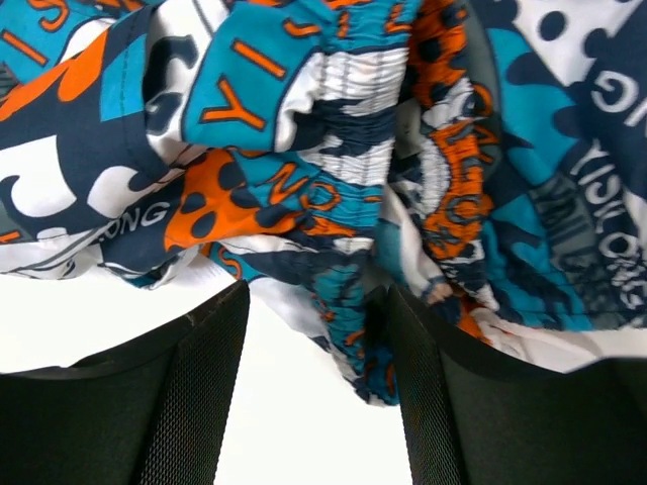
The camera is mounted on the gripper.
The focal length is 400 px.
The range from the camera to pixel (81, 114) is 5.3 inches.
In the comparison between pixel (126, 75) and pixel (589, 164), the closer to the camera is pixel (126, 75).
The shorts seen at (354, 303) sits 5.5 inches from the camera.
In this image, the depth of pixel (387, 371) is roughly 6.3 inches.
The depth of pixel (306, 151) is 5.8 inches.
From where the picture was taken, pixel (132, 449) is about 2.6 inches away.
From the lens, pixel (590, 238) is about 6.2 inches away.
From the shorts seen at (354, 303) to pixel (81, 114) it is 4.5 inches.
